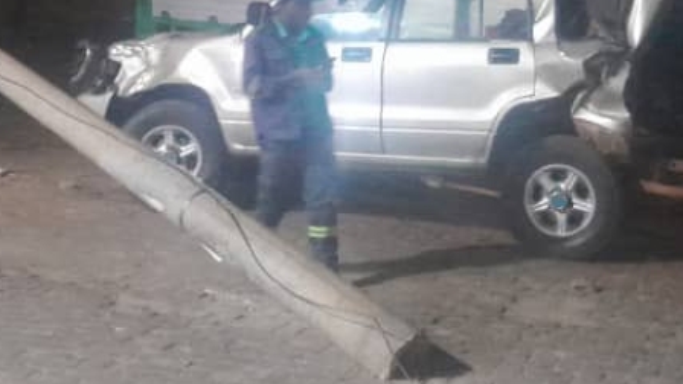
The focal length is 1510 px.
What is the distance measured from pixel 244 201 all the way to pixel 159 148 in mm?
773

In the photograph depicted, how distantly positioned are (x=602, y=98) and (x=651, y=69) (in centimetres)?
37

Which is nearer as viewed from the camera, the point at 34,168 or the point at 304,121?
the point at 304,121

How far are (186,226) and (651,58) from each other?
3038 millimetres

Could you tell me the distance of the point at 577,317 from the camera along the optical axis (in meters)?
7.87

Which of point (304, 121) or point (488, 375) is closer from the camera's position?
point (488, 375)

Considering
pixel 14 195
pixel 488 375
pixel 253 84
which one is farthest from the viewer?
pixel 14 195

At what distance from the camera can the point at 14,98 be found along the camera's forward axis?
8.58 metres

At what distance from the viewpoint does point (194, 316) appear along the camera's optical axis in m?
7.82

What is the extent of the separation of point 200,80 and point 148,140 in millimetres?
575

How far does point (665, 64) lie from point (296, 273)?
300cm

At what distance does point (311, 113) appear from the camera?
320 inches

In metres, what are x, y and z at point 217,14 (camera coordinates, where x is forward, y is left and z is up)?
(12.02, 0.99, 1.41)

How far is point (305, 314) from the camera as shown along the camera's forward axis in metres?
7.21

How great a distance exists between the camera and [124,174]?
26.5ft

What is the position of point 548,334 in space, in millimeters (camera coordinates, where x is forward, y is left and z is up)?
(7534, -1029, -709)

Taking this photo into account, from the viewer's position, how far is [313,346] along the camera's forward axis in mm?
7245

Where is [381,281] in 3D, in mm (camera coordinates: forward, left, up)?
(8619, -231, -504)

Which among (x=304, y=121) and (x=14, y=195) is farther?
(x=14, y=195)

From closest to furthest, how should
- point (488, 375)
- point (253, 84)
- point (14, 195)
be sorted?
point (488, 375) < point (253, 84) < point (14, 195)

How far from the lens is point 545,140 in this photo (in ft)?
29.8

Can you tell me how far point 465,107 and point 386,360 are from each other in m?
2.96

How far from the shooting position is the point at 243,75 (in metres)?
8.24
